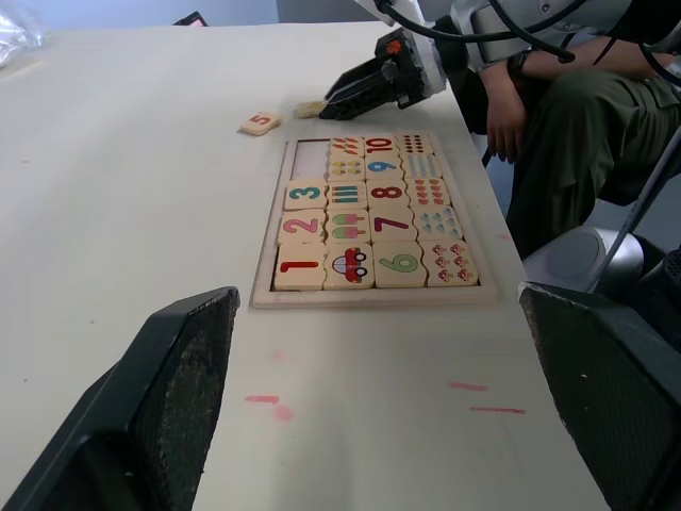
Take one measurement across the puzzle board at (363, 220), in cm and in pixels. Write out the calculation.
Actual size ≈ 13.5 cm
Edge pixels: (268, 223), (469, 217)
Size in the image = √((469 − 268)² + (223 − 217)²) = 201 px
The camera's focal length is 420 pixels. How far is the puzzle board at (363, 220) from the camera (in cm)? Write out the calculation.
Distance = focal length × actual size / size in the image = 420 × 13.5 / 201 = 28.2 cm
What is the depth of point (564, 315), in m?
0.085
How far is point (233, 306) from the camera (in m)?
0.101
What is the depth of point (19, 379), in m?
0.198
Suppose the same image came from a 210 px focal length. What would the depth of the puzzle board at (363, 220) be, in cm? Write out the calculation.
Distance = focal length × actual size / size in the image = 210 × 13.5 / 201 = 14.1 cm
